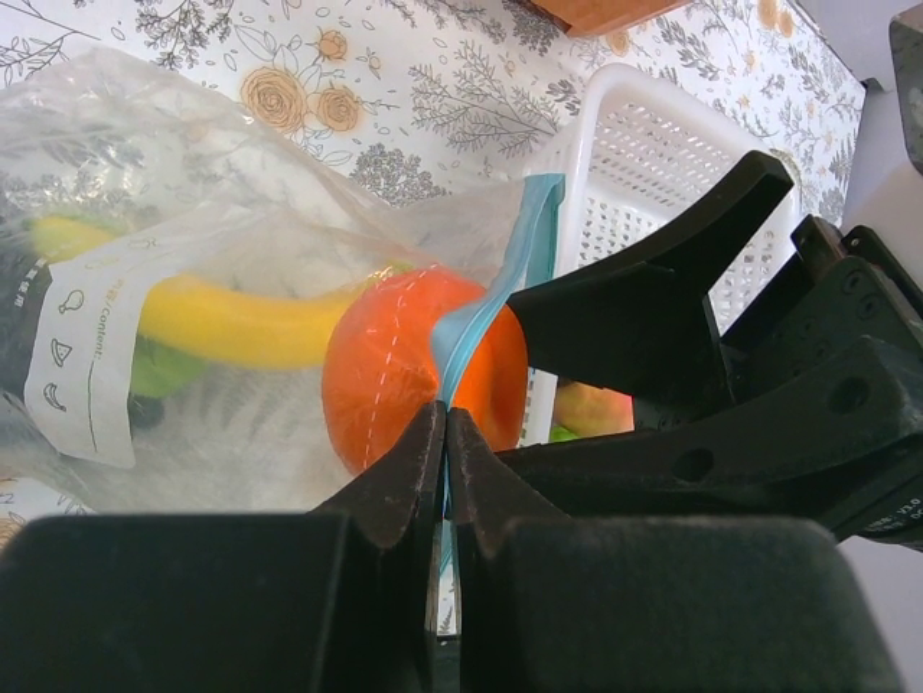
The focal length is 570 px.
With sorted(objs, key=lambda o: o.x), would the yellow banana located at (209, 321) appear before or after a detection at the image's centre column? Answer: before
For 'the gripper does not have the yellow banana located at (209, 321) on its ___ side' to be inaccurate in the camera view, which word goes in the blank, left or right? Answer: left
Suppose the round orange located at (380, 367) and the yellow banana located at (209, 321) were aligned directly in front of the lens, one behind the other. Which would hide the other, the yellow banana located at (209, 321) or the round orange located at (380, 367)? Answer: the round orange
